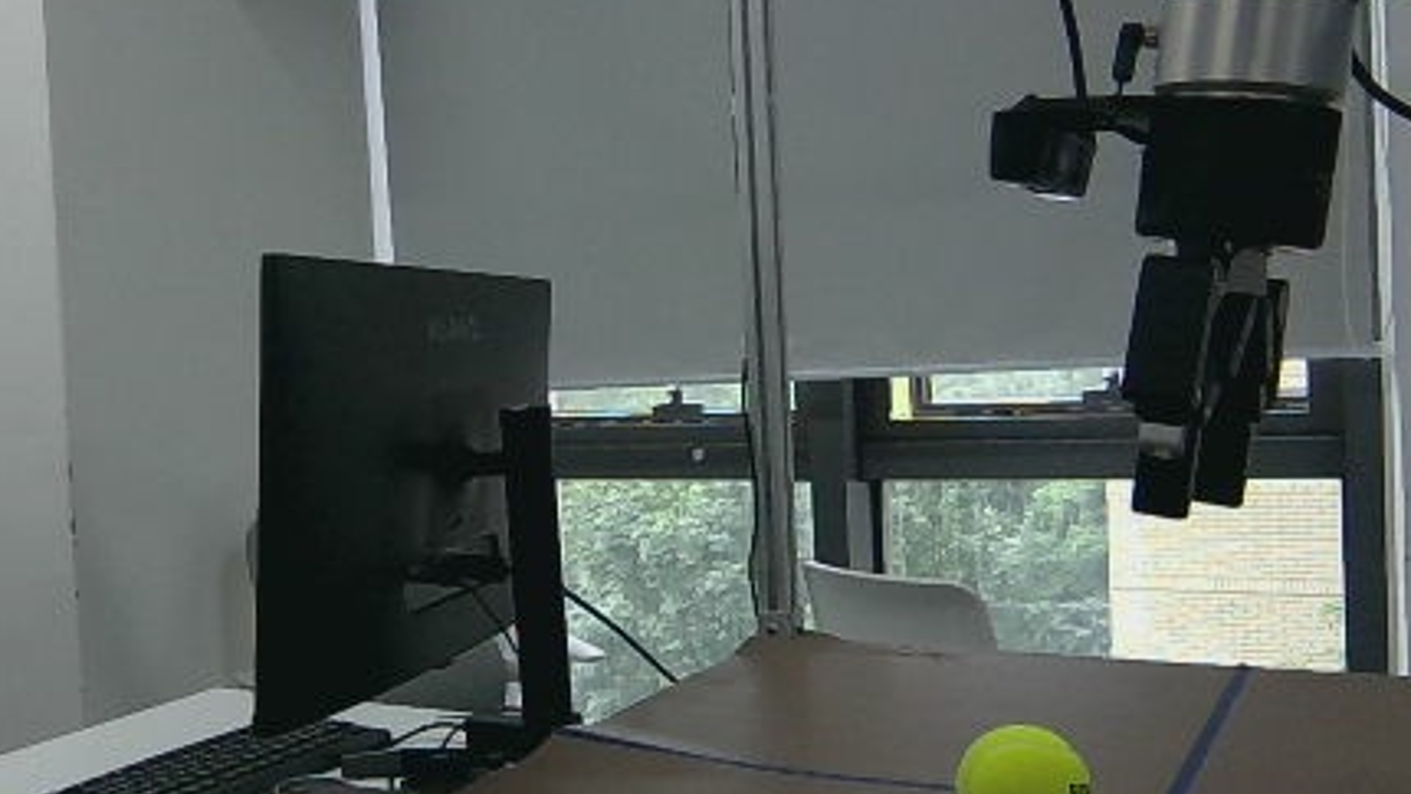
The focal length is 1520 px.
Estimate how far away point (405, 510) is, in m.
1.155
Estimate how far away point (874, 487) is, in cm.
282.9
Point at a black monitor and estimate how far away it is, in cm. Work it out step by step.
Location: (405, 428)
Edges: (413, 267), (413, 677)
Span in pixels = 677 - 267 = 410 px
Real span: about 31.5 cm
Distance = focal length * real span / span in pixels = 1520 * 31.5 / 410 = 116.8 cm
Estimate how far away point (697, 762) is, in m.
1.002
